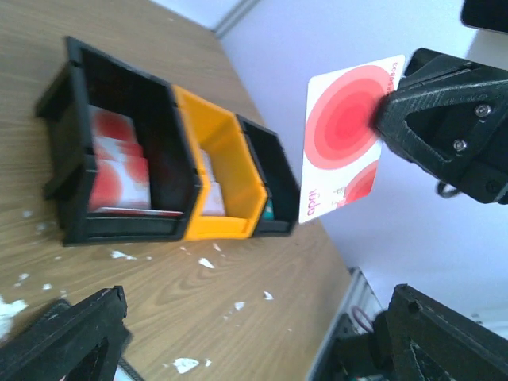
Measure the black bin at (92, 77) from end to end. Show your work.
Physical span ~ 18.2 cm
Edge pixels: (108, 55), (128, 242)
Span in the image = sqrt((128 - 108)**2 + (242 - 55)**2) = 188 px
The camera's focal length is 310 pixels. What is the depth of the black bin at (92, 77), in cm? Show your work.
Depth = focal length * physical span / span in the image = 310 * 18.2 / 188 = 30.0 cm
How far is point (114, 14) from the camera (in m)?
0.48
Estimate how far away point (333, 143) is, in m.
0.15
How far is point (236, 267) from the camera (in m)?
0.43
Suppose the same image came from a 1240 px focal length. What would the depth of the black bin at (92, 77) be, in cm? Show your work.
Depth = focal length * physical span / span in the image = 1240 * 18.2 / 188 = 120.0 cm
